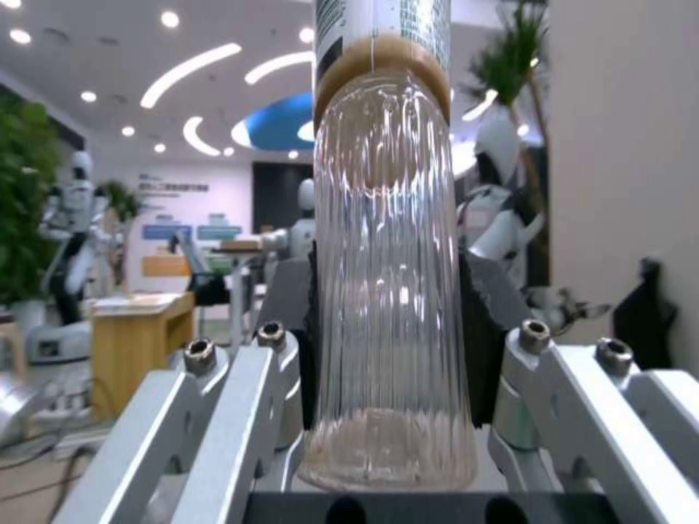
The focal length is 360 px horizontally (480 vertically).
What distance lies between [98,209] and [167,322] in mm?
1645

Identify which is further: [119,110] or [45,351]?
[119,110]

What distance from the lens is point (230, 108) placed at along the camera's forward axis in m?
5.288

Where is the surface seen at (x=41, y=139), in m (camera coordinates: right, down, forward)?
(-2.574, -0.752, 2.929)

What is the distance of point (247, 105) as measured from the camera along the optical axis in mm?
5251

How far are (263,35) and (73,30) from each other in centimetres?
193.4

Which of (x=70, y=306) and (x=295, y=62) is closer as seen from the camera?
(x=70, y=306)

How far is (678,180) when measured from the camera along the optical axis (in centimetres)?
138.8

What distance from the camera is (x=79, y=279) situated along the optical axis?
9.166 feet

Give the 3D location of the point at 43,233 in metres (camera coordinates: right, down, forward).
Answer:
(-2.419, -0.157, 2.761)

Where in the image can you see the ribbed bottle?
(386,276)

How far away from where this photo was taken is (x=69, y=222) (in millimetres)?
2875

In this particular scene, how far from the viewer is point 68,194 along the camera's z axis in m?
2.871

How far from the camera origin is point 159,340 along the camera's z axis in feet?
6.000

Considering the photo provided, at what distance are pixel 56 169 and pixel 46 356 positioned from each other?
124.2 centimetres

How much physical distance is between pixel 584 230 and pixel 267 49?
3.671m

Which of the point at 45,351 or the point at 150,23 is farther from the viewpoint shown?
the point at 150,23

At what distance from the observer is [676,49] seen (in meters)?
1.394
